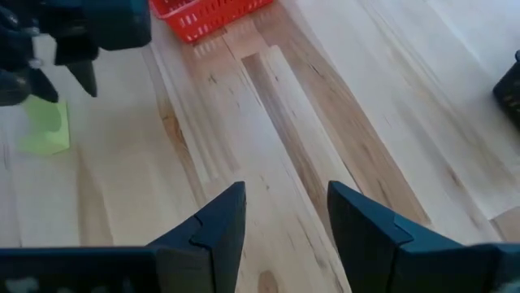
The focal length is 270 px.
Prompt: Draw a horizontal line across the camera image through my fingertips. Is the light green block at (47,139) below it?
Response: No.

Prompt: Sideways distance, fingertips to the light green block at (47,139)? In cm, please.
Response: To be in line with the light green block at (47,139), the fingertips should slide 24.0 centimetres to the left.

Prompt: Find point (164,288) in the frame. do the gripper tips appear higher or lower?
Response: The gripper tips are higher in the frame.

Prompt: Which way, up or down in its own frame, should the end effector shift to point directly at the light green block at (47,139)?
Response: For pointing at the light green block at (47,139), the required vertical shift in the gripper's frame is down.

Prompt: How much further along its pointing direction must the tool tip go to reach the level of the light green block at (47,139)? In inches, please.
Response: The approach-axis offset between the TCP and the light green block at (47,139) is 6.4 inches.

